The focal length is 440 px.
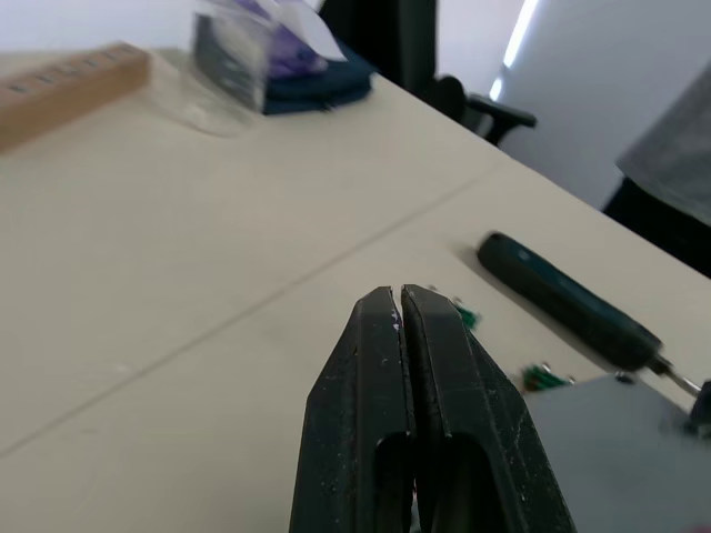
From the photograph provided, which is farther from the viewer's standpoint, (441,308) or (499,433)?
(441,308)

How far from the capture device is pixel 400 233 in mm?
410

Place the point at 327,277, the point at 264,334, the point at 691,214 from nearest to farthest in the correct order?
the point at 264,334
the point at 327,277
the point at 691,214

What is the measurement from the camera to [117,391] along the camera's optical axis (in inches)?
8.91

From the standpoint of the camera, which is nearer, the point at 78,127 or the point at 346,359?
the point at 346,359

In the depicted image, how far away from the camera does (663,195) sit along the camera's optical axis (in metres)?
0.854

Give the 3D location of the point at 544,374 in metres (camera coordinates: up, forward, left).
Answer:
(-0.080, 0.320, -0.139)

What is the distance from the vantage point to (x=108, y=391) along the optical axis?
8.85 inches

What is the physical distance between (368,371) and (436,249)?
35.3 centimetres

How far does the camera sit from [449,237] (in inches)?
16.96

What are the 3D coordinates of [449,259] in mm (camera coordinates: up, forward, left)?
(6, 404, -86)

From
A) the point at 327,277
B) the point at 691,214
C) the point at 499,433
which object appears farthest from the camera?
the point at 691,214

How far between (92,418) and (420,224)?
1.029 feet

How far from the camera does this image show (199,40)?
44.0cm

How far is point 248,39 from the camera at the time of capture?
0.446 m

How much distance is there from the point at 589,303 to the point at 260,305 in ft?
0.858

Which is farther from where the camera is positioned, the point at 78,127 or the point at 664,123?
the point at 664,123

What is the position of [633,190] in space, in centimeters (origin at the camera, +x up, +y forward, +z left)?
(15.8, 90.5, -58.0)

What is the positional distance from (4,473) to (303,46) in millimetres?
491

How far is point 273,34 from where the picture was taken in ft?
1.527

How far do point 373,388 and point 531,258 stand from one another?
342 millimetres

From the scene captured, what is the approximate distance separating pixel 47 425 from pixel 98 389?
0.026 meters

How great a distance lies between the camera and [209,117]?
1.507ft
